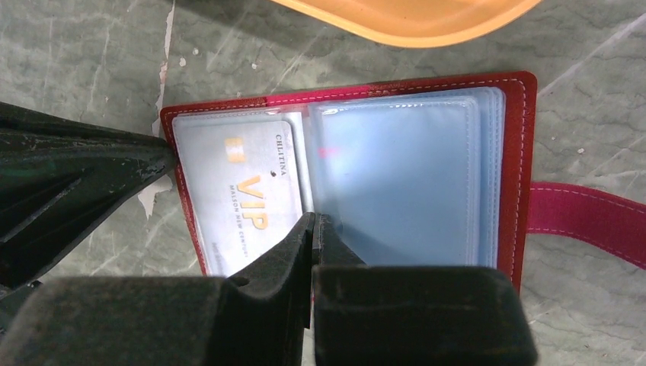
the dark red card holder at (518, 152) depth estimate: 121 mm
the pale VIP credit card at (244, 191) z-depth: 155 mm
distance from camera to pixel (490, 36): 114 mm
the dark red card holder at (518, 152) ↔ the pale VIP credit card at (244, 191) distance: 115 mm
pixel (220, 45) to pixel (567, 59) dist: 132 mm
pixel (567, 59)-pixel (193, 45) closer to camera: pixel (567, 59)
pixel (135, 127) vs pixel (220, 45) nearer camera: pixel (220, 45)
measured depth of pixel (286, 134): 140 mm
